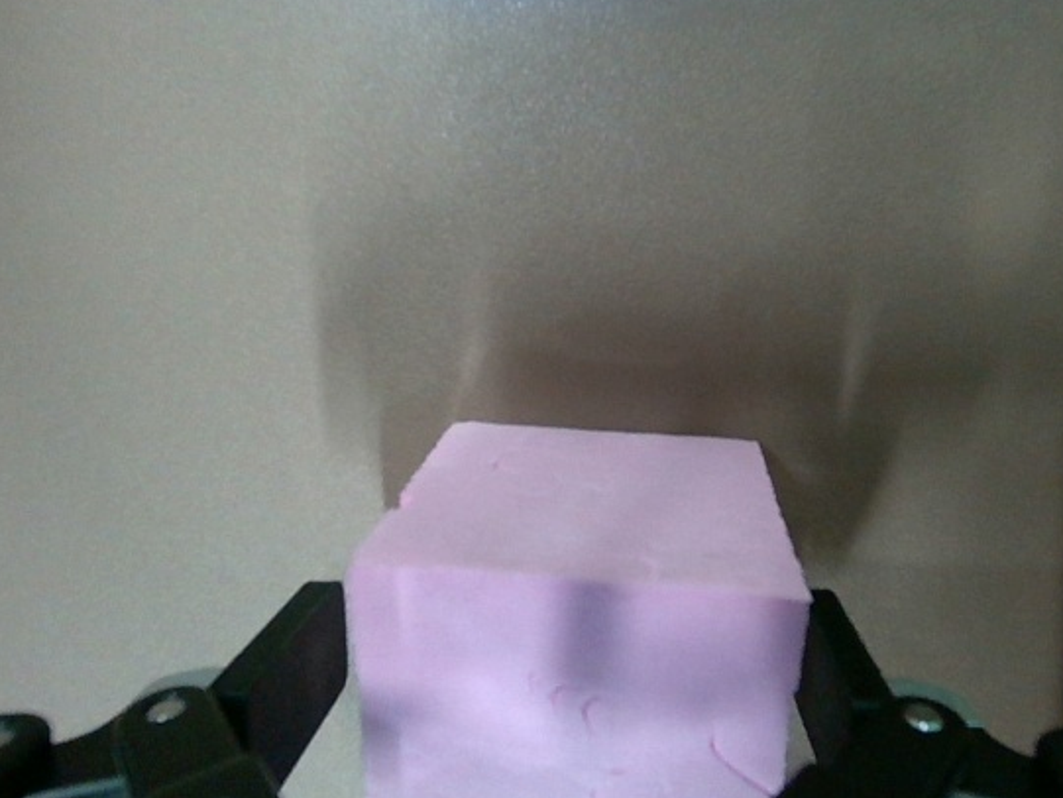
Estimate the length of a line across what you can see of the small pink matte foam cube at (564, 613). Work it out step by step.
Physical size ~ 6.5 cm
Edge pixels: (350, 613), (806, 613)
Size in pixels = 806 - 350 = 456 px
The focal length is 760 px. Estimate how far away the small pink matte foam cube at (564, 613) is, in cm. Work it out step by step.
Depth = focal length * physical size / size in pixels = 760 * 6.5 / 456 = 10.8 cm
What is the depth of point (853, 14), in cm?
13.6
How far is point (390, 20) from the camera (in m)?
0.14
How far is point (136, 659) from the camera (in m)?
0.18
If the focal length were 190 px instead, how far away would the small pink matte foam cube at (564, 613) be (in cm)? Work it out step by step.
Depth = focal length * physical size / size in pixels = 190 * 6.5 / 456 = 2.7 cm
